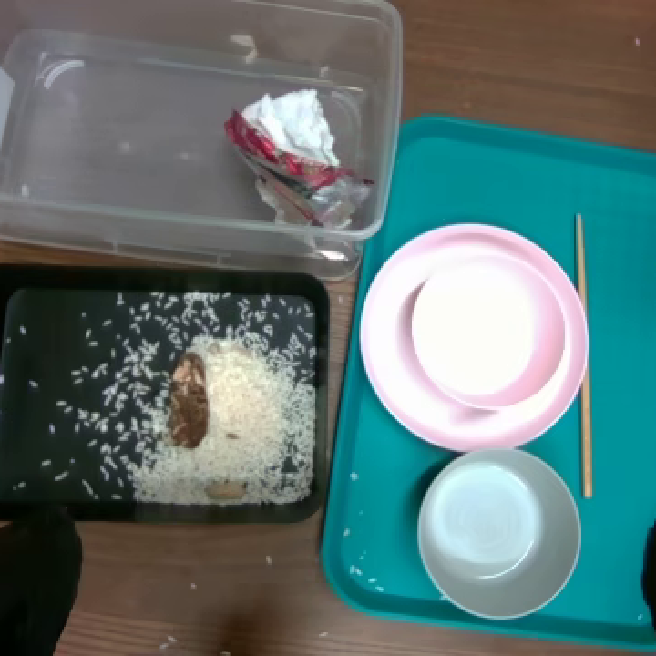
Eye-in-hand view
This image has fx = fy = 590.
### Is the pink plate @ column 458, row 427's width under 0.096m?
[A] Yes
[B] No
[B]

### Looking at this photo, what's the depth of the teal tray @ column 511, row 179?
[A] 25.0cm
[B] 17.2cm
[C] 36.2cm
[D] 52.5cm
[D]

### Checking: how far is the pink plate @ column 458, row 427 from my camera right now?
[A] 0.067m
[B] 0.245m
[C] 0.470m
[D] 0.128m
[C]

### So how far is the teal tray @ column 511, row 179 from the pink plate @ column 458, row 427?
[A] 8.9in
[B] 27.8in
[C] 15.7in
[A]

